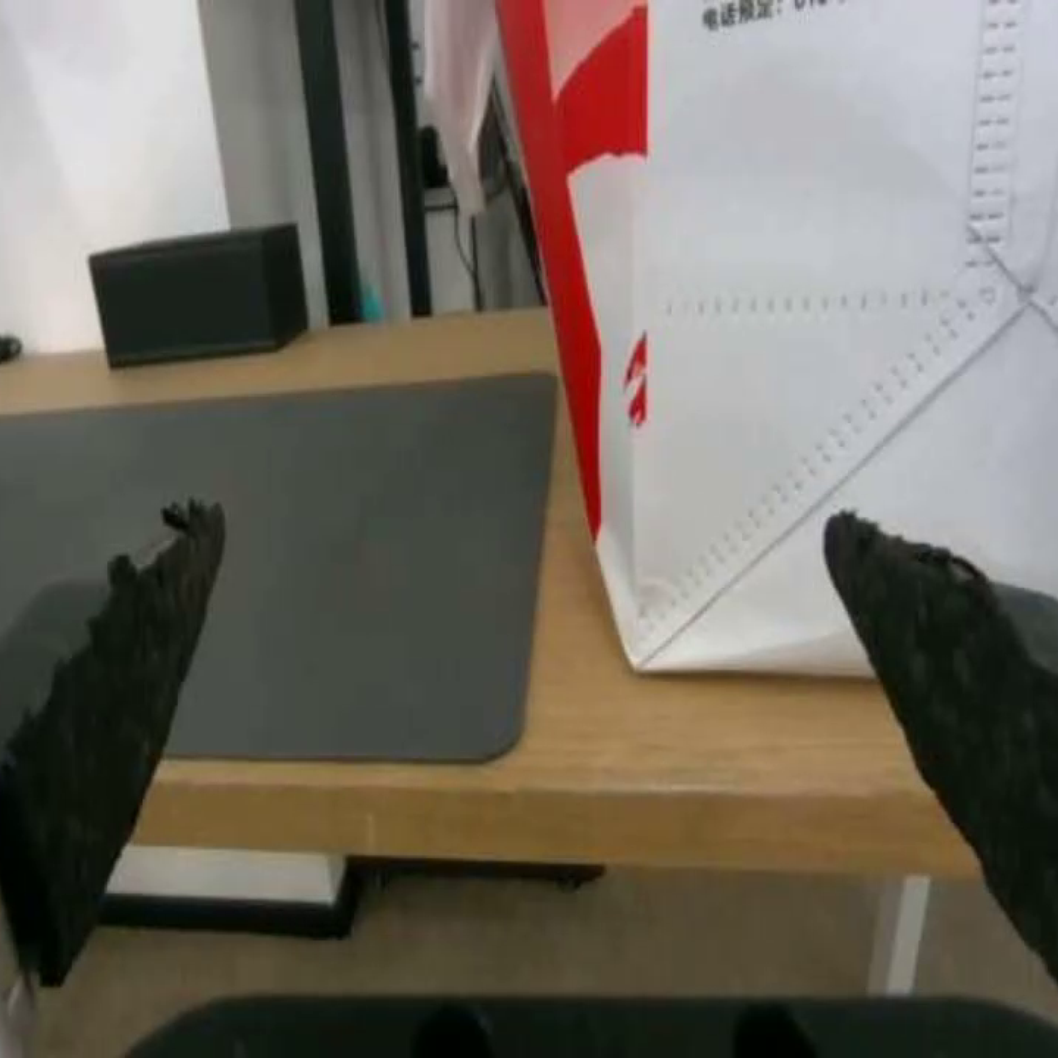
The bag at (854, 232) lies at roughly 20.2cm from the camera.
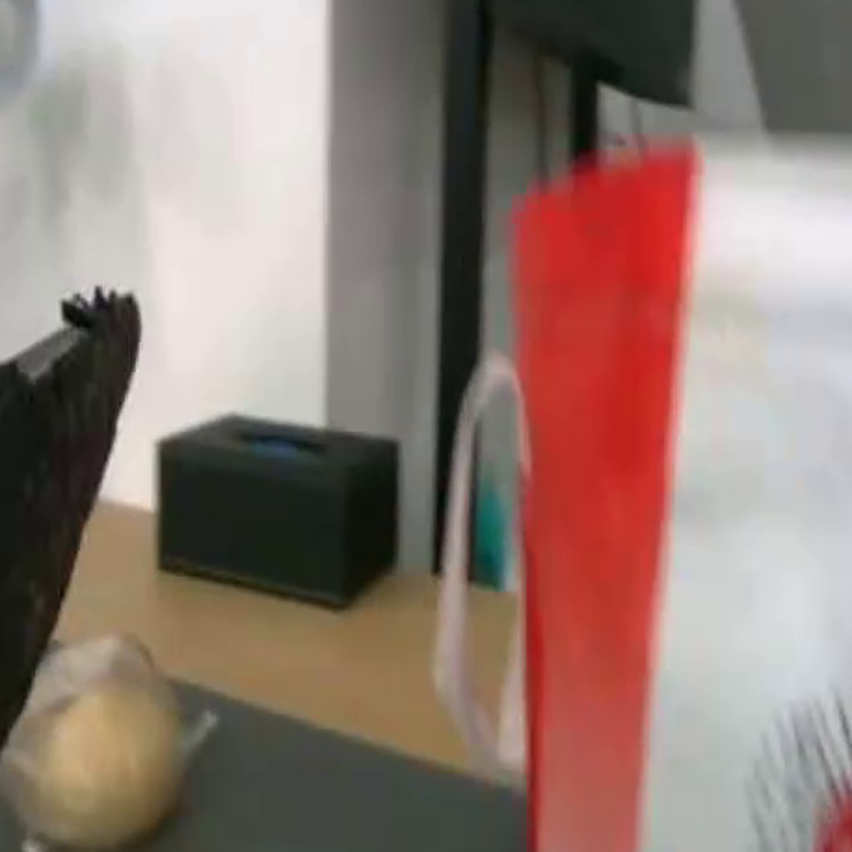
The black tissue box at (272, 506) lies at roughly 81.8cm from the camera.
